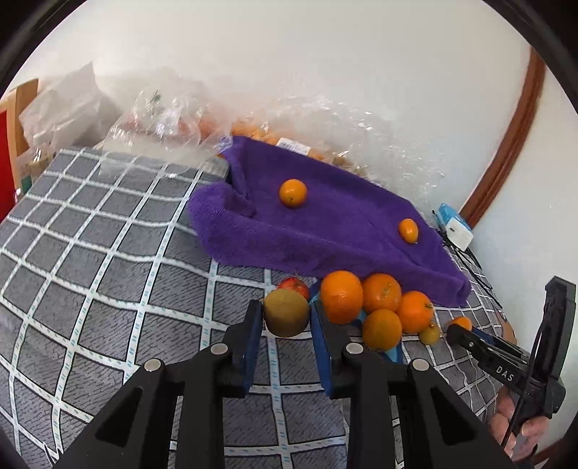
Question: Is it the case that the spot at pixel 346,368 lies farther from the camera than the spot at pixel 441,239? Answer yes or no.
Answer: no

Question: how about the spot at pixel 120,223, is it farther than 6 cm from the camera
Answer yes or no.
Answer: yes

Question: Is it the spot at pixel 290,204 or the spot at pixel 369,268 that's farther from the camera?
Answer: the spot at pixel 290,204

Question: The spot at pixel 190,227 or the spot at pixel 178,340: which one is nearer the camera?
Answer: the spot at pixel 178,340

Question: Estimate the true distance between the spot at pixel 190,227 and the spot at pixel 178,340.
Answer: approx. 9.7 cm

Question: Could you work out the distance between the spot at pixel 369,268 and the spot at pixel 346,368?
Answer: approx. 12.6 cm

